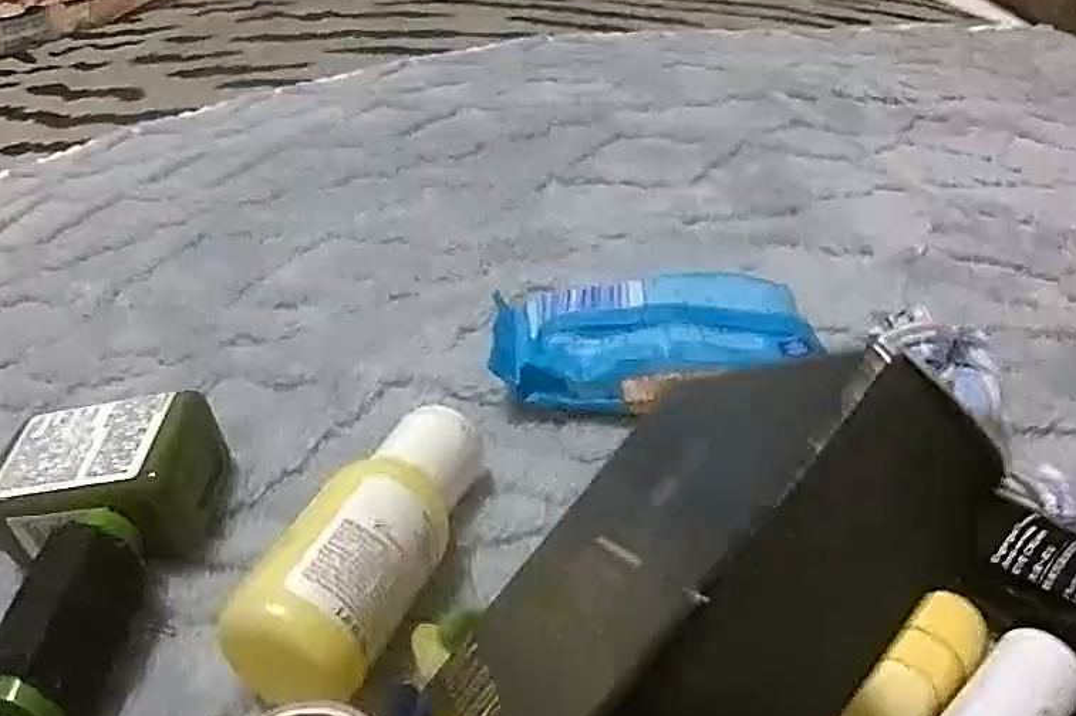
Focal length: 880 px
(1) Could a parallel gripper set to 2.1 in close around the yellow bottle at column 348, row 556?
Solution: Yes
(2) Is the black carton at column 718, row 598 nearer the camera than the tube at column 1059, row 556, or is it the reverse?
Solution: The black carton
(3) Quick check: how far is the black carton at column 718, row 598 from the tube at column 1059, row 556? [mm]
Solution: Approximately 116 mm
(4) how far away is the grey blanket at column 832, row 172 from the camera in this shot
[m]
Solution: Approximately 0.362 m
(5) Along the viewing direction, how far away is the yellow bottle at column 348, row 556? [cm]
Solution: Approximately 16.8 cm
